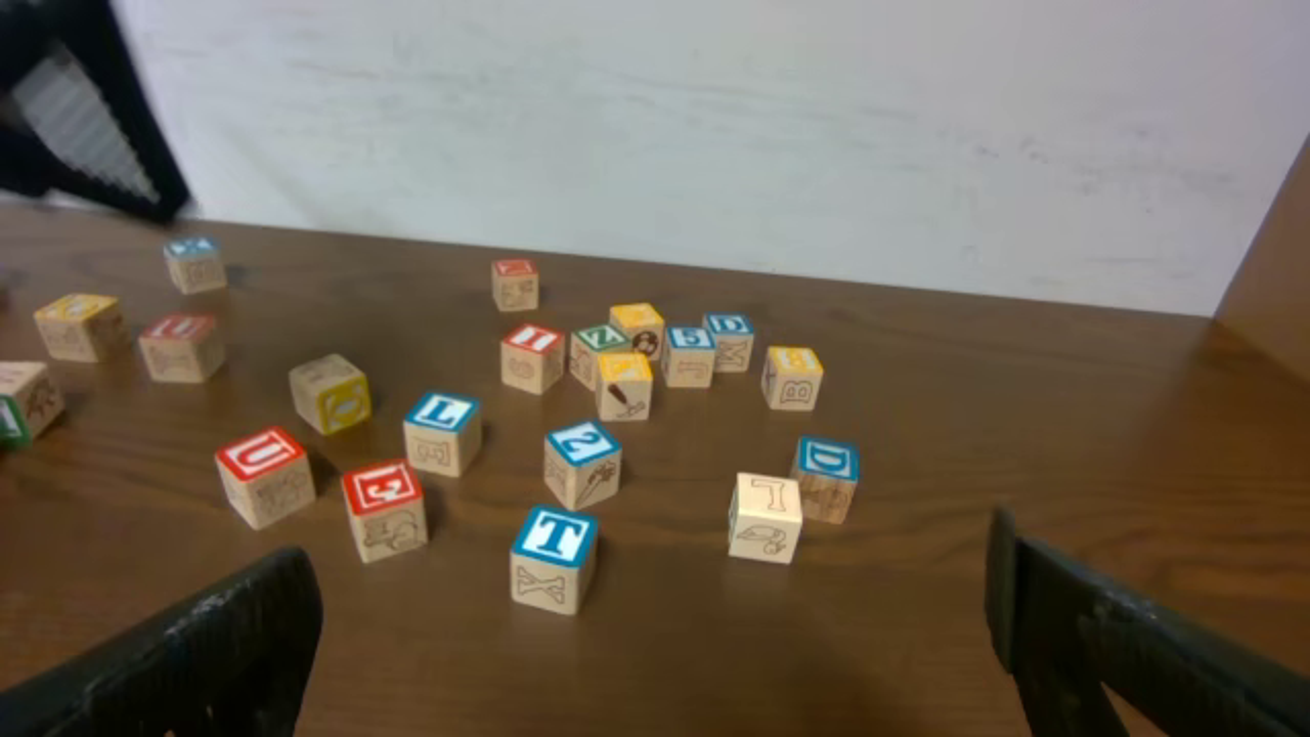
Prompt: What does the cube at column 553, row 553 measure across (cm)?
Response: 3.5 centimeters

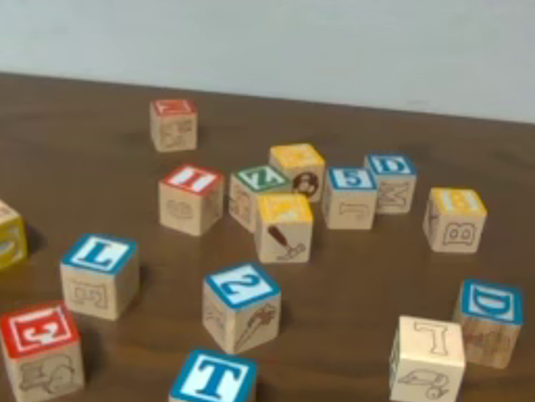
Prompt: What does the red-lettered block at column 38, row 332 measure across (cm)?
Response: 3.0 centimeters

